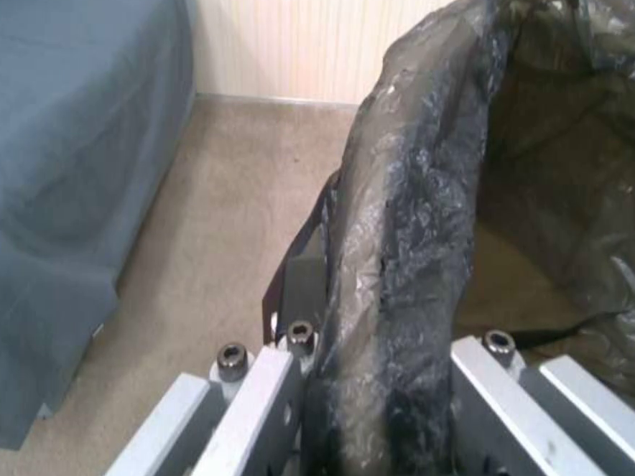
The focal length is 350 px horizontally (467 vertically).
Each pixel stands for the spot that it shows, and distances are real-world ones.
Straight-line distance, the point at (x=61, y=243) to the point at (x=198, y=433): 44.5 centimeters.
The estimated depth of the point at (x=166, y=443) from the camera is 7.1 centimeters.
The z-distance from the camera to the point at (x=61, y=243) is 42.1 centimeters.
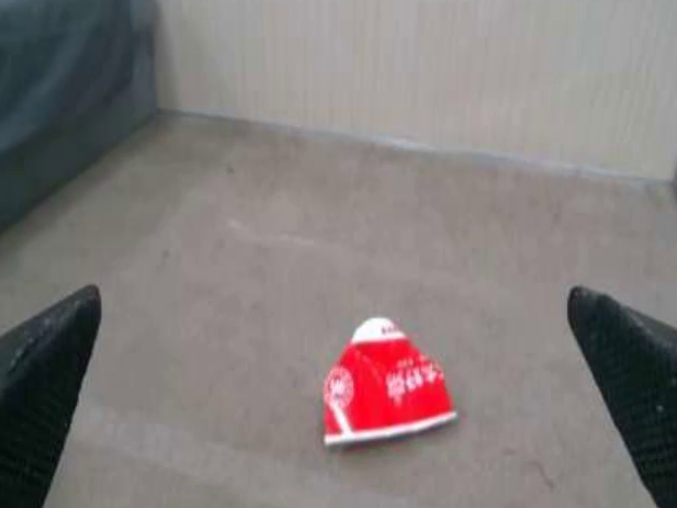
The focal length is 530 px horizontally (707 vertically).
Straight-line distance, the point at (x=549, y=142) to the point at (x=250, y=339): 83.3 centimeters.
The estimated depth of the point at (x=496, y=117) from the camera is 126.7 centimeters.
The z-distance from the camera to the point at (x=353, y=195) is 110.7 centimeters.
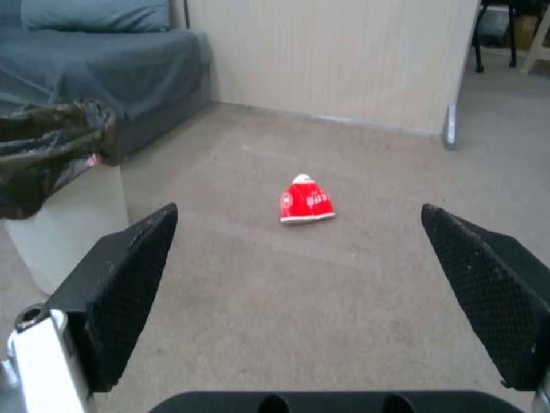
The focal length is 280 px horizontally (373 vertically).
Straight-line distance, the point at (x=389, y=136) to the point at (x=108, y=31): 139.5 centimeters.
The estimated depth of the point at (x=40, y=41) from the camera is 105.0 centimeters.
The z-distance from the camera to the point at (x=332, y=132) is 133.7 centimeters.
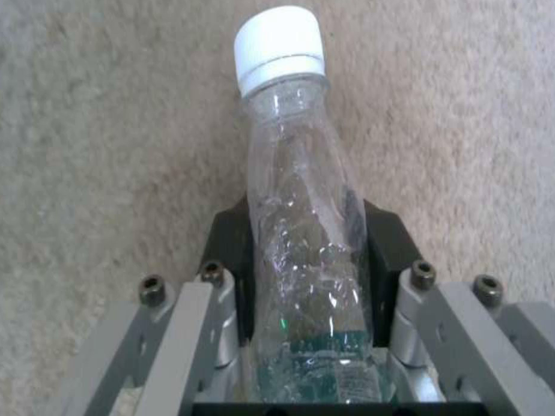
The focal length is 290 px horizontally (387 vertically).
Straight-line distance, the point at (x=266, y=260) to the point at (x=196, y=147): 4.7 centimeters.
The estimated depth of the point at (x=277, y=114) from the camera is 10.7 centimeters.
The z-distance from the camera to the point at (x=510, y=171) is 17.3 centimeters.
